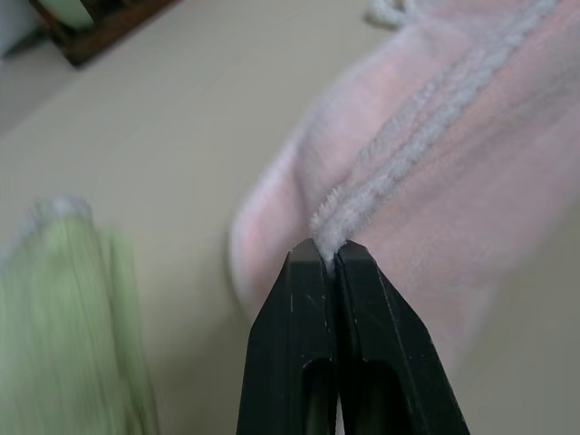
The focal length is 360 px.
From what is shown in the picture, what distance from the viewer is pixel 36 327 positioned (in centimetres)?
14.6

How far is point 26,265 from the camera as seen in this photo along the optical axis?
16.4cm

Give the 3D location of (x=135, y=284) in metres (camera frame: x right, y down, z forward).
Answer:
(-0.080, 0.034, 0.184)

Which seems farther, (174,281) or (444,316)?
(174,281)

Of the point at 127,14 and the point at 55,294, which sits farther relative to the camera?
the point at 127,14

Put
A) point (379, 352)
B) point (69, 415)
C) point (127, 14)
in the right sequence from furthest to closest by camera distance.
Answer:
point (127, 14)
point (69, 415)
point (379, 352)

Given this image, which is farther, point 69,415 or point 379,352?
point 69,415

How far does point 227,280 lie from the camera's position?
17.5 centimetres

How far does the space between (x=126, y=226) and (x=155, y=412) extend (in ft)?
0.362

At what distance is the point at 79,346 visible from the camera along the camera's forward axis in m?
0.139

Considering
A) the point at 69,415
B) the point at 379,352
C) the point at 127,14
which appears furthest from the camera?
the point at 127,14

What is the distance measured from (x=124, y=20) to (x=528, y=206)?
41.4 centimetres

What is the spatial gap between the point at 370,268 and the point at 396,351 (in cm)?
2.0

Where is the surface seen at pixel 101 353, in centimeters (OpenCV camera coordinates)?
(-7.4, 5.3, 13.8)

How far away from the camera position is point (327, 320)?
6.5cm

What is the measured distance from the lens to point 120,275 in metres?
0.174

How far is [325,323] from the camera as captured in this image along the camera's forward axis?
6.3 centimetres

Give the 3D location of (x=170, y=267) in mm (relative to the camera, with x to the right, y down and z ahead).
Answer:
(-63, 26, 190)

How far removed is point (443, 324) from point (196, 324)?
0.355 feet

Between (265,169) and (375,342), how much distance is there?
0.147m

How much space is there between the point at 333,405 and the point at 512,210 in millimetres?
119

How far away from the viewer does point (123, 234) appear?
0.667 ft

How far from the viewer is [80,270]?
15.8 centimetres
